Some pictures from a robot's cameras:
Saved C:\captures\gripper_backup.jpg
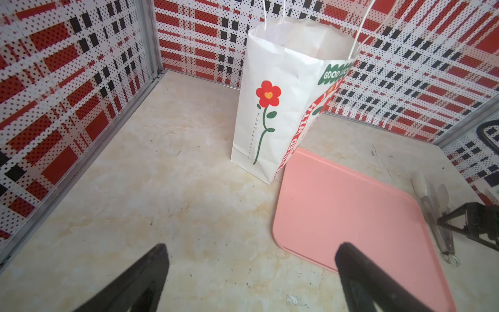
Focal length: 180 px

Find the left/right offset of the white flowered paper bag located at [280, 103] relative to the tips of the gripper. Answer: 47 mm right
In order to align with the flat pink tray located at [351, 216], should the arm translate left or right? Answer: right
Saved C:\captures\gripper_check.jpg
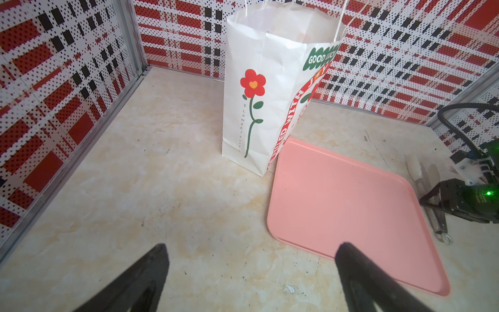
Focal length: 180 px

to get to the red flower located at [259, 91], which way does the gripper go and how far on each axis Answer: 13 mm right, then 48 mm up, then 216 mm forward
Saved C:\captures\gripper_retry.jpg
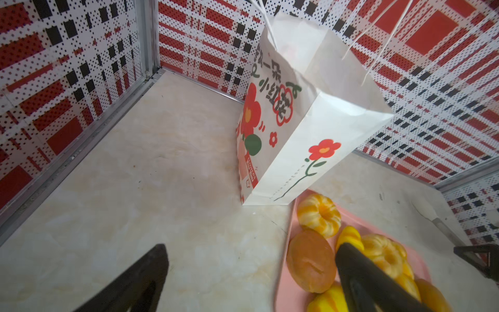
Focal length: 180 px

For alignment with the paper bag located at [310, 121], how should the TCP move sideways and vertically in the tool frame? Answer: 65 mm right, then 32 mm up
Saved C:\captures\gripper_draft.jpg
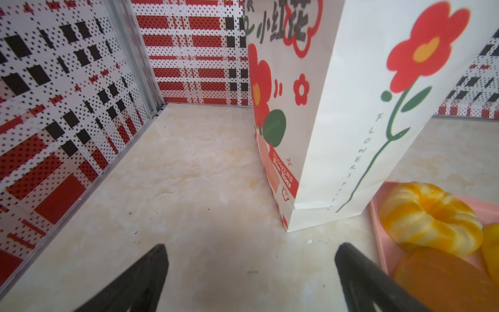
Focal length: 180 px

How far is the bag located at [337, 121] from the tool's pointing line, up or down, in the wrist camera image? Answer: 53 mm up
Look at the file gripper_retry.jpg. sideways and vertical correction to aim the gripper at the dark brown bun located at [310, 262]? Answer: 102 mm right, then 202 mm down
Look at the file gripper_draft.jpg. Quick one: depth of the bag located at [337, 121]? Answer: 120 mm
